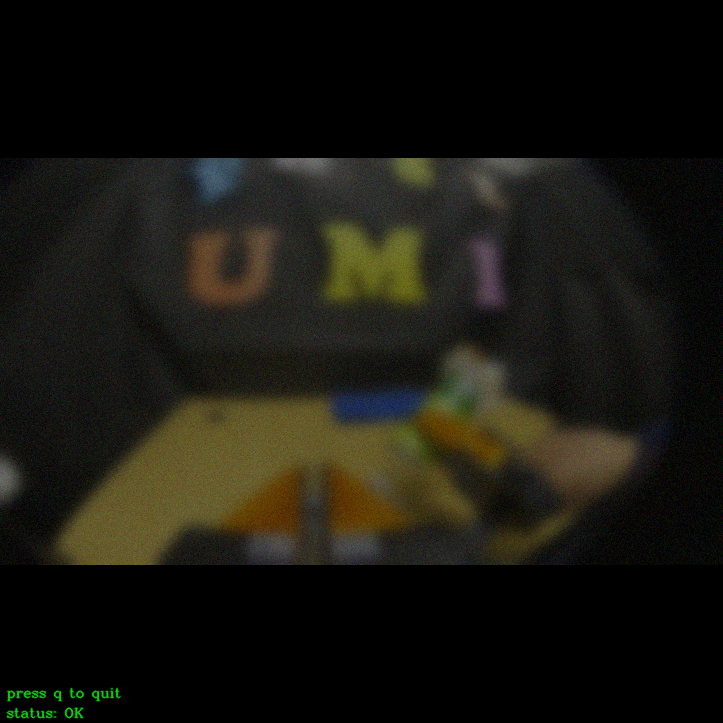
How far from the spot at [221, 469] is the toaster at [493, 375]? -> 664 mm.
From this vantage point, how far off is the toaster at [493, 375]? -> 593 mm.
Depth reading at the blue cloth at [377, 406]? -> 634 mm.
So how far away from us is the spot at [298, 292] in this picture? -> 682 mm.
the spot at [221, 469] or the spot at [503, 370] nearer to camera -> The spot at [221, 469].
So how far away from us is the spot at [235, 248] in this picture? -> 621 mm.
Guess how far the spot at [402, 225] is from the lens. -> 723 mm.
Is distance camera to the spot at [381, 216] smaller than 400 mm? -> Nope.
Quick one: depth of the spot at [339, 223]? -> 680 mm.
